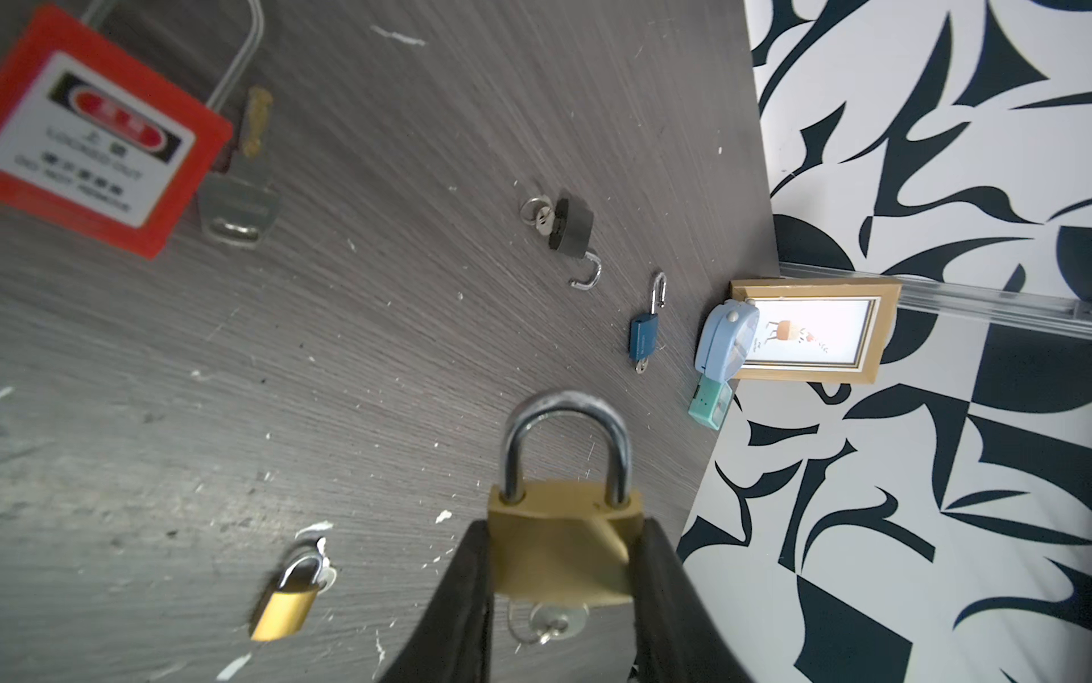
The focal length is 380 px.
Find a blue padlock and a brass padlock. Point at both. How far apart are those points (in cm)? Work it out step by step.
Blue padlock: pixel (646, 323), depth ≈ 35.5 cm
Brass padlock: pixel (563, 530), depth ≈ 8.5 cm
Difference across the image ≈ 9.1 cm
Depth difference = 35.5 − 8.5 = 27.0 cm
Distance = √(difference across the image² + depth difference²) = √(9.1² + 27.0²) = 28.5 cm
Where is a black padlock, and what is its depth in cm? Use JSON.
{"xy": [570, 235], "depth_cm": 25.5}
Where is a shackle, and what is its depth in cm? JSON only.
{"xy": [551, 404], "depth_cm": 8.0}
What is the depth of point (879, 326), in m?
0.499
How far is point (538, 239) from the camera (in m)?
0.251
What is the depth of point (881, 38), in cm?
40.3
